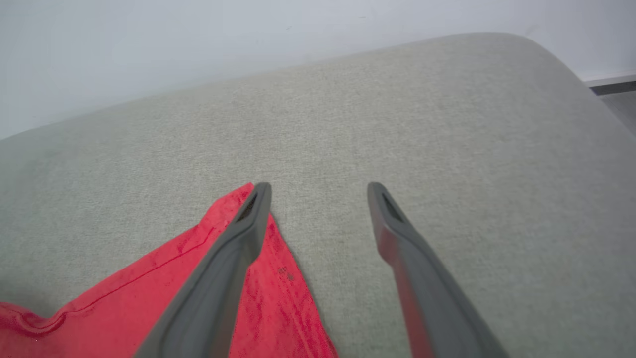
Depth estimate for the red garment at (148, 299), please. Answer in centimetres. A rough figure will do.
Approx. 19cm
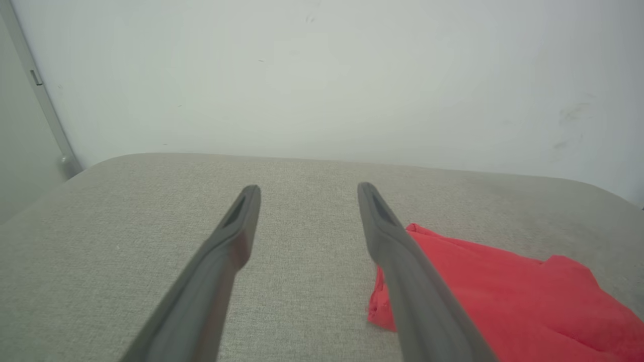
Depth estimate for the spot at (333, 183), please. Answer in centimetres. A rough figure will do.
Approx. 41cm
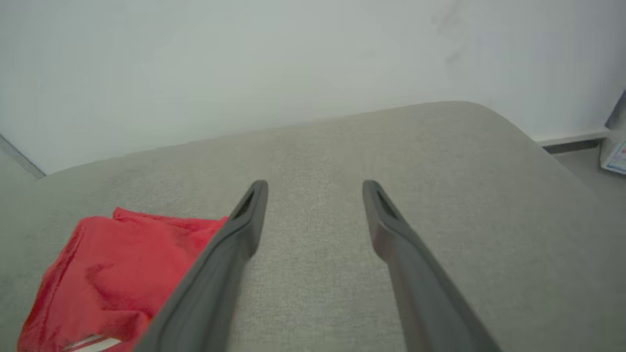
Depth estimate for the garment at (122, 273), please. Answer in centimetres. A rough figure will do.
Approx. 25cm
